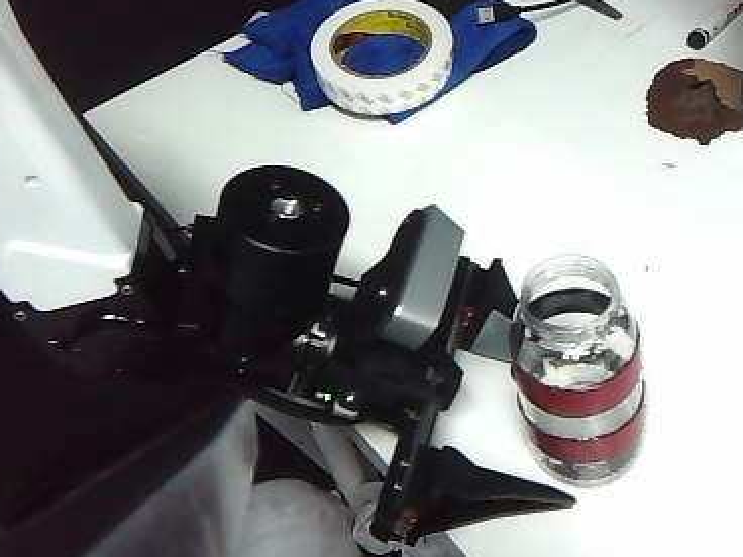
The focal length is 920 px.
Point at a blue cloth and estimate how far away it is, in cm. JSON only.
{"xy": [275, 55], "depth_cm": 79.9}
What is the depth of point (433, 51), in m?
0.728
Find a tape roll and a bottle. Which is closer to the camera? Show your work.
Tape roll: at (360, 93), depth ≈ 70.8 cm
Bottle: at (576, 366), depth ≈ 42.1 cm
Comparison: 42.1 < 70.8
Answer: bottle
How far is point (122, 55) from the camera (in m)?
2.336
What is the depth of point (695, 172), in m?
0.649
